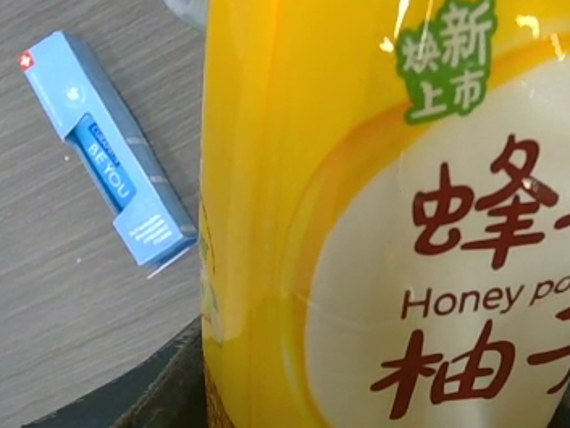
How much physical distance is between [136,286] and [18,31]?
0.20m

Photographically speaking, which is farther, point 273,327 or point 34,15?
point 34,15

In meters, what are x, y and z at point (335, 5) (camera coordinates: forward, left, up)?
(0.055, -0.004, 0.018)

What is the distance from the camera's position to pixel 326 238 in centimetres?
6.4

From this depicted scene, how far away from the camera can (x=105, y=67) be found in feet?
1.54

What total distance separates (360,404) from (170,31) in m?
0.42

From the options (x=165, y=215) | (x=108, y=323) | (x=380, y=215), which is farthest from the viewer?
(x=108, y=323)

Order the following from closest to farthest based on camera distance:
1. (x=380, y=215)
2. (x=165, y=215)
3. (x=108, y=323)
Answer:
(x=380, y=215) → (x=165, y=215) → (x=108, y=323)

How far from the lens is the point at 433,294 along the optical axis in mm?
65

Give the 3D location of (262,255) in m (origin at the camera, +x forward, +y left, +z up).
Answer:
(0.071, 0.002, -0.005)

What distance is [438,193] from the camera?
0.06 meters

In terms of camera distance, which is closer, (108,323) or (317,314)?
(317,314)

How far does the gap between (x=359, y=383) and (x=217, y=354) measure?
0.03 meters

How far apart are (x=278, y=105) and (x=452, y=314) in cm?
2.8

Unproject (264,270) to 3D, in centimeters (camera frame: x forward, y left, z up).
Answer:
(7.2, 0.2, -0.6)

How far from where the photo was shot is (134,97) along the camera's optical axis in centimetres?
46.5

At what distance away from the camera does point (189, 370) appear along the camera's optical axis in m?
0.11

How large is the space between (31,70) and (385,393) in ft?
1.41

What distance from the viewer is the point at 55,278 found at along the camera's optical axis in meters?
0.48

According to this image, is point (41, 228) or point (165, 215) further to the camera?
point (41, 228)

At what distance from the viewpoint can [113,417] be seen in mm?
91

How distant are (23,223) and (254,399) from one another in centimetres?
44.4

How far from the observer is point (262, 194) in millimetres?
68
